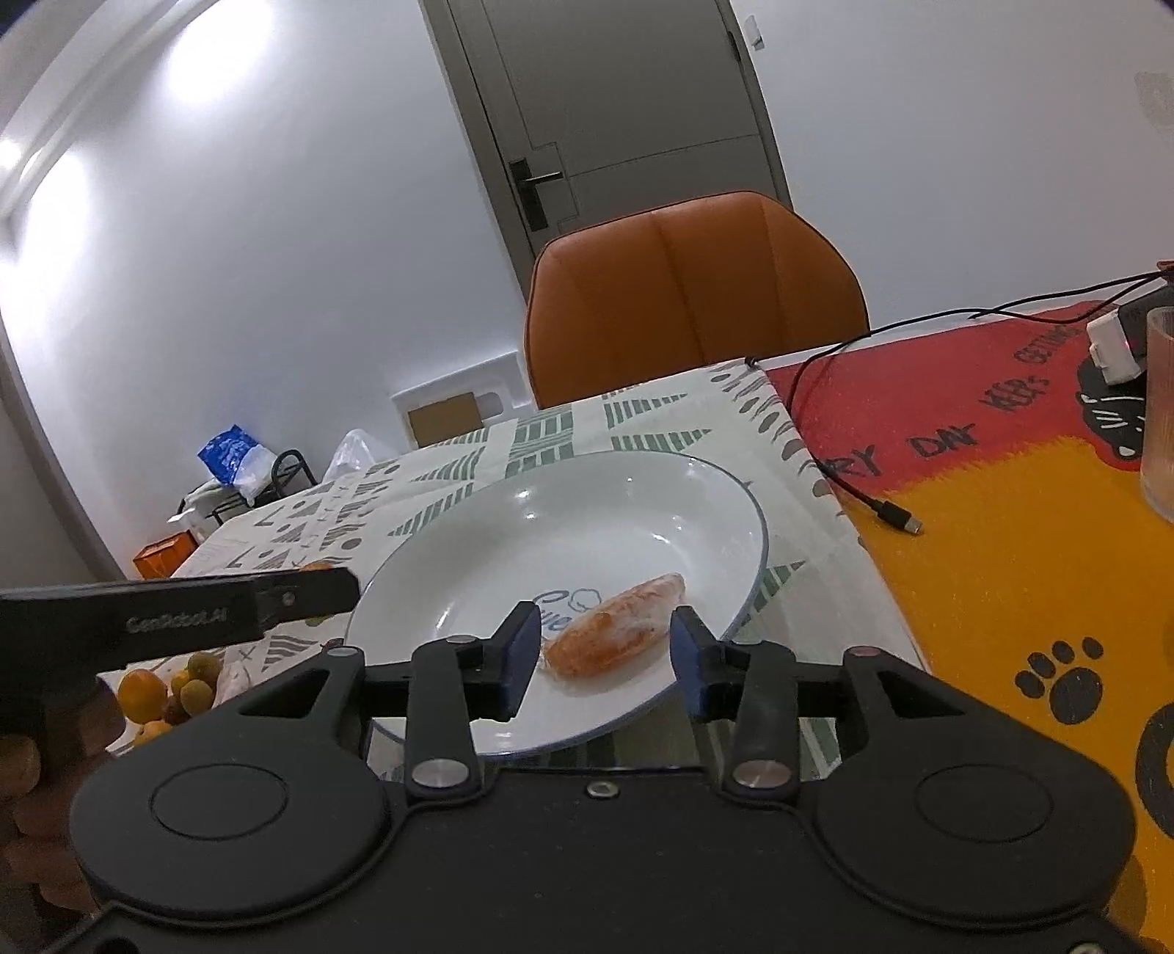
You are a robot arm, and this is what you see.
gripper opening for the segment near (617, 635) (cm): 3
depth to the plate near (588, 514) (cm): 32
true length of the segment near (617, 635) (cm): 7
